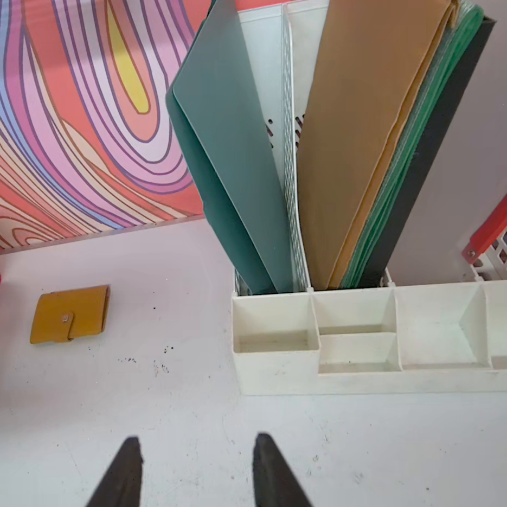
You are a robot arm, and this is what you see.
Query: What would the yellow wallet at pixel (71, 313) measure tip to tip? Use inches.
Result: 4.3 inches
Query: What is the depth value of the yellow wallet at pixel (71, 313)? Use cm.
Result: 52.1 centimeters
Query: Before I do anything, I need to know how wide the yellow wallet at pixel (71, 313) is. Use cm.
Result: 7.2 centimeters
